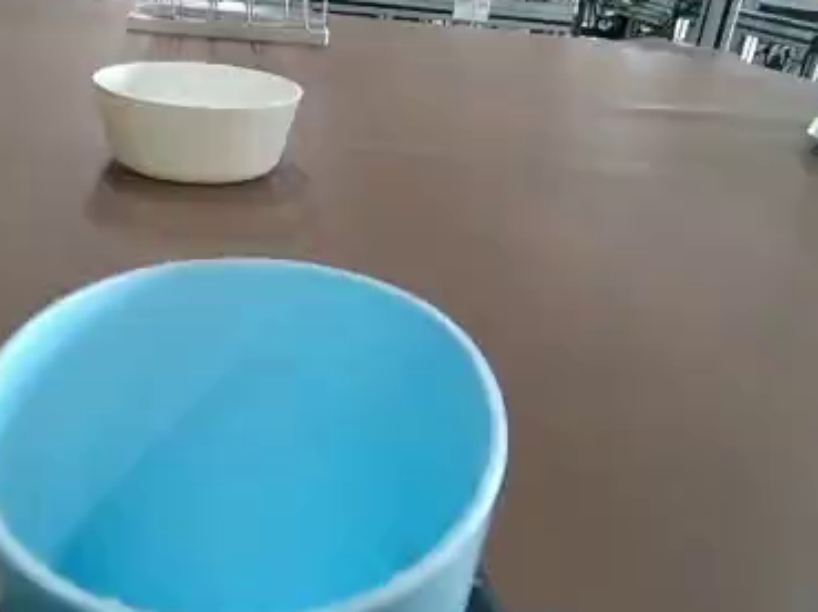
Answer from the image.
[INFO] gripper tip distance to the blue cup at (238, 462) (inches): 0.8
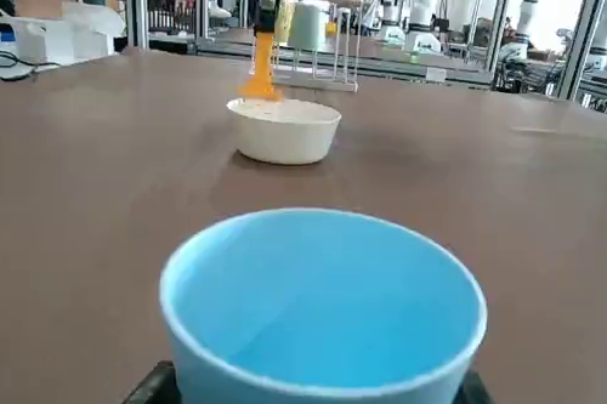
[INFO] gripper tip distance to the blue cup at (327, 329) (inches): 0.6
